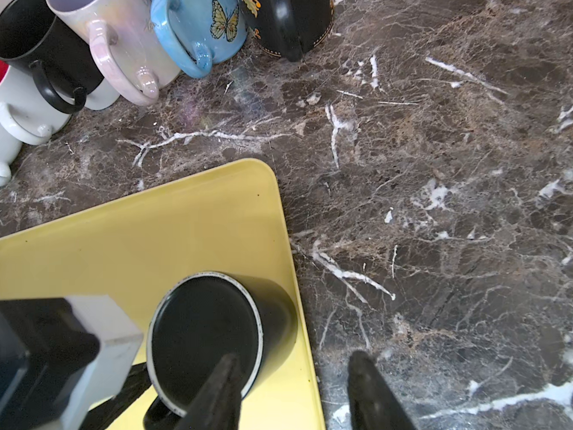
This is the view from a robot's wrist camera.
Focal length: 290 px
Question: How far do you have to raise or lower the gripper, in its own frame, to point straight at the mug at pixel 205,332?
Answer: Down 2.3 inches

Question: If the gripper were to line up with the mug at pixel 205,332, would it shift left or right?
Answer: Left

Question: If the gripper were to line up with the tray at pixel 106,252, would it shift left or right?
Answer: Left

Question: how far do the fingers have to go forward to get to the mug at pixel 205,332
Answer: Approx. 2.5 inches

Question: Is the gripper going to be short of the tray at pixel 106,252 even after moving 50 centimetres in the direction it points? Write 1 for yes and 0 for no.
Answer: 0

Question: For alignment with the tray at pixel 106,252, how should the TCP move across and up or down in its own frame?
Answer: Left 8.3 inches, down 4.1 inches

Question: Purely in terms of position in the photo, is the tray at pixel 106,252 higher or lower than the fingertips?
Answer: Higher

